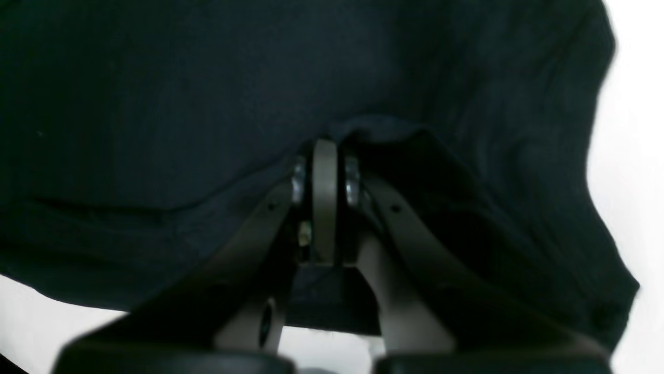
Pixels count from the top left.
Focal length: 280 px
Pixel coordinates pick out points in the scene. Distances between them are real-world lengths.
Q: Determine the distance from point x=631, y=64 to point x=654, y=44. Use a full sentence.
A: Point x=631, y=64 and point x=654, y=44 are 0.6 inches apart.
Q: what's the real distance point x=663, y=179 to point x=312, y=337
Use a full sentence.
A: The distance from point x=663, y=179 to point x=312, y=337 is 9.0 inches.
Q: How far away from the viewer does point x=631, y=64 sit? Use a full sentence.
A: Relative to the camera, point x=631, y=64 sits at a depth of 5.8 inches.
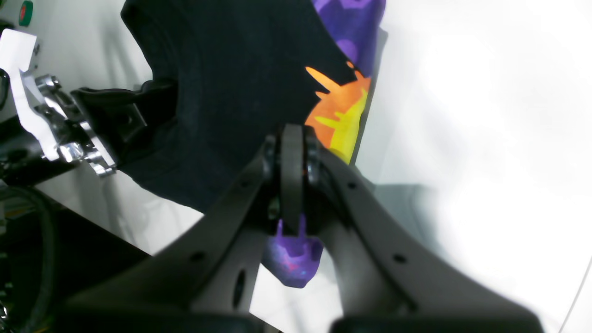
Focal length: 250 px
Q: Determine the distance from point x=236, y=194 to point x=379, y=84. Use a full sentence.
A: Point x=236, y=194 and point x=379, y=84 are 6.9 inches apart.
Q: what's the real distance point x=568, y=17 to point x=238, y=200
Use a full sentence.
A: The distance from point x=568, y=17 to point x=238, y=200 is 9.1 inches.
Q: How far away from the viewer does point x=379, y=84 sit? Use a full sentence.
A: Relative to the camera, point x=379, y=84 sits at a depth of 8.4 inches.
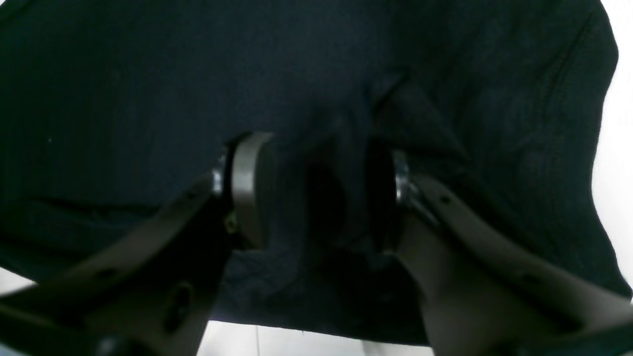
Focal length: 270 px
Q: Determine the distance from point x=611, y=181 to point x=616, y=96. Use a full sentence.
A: Point x=611, y=181 and point x=616, y=96 are 1.7 inches apart.
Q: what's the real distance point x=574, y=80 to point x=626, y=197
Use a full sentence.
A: The distance from point x=574, y=80 to point x=626, y=197 is 2.7 inches.
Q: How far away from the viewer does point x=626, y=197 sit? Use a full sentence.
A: Relative to the camera, point x=626, y=197 sits at a depth of 5.4 inches.
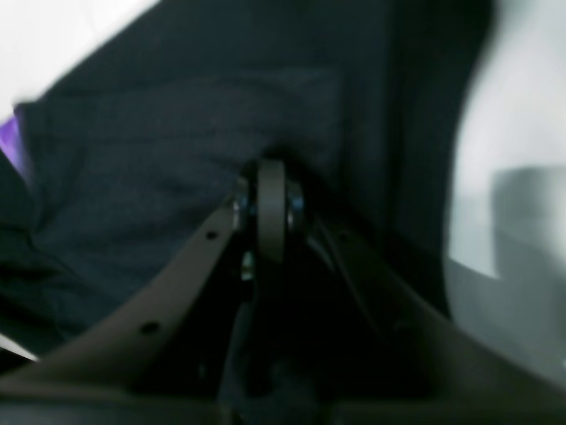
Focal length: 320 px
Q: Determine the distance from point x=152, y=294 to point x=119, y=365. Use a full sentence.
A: Point x=152, y=294 and point x=119, y=365 are 0.7 inches apart.
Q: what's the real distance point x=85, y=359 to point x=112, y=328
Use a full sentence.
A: The distance from point x=85, y=359 to point x=112, y=328 is 0.3 inches.
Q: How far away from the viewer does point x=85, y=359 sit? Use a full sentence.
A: Relative to the camera, point x=85, y=359 sits at a depth of 1.9 inches.
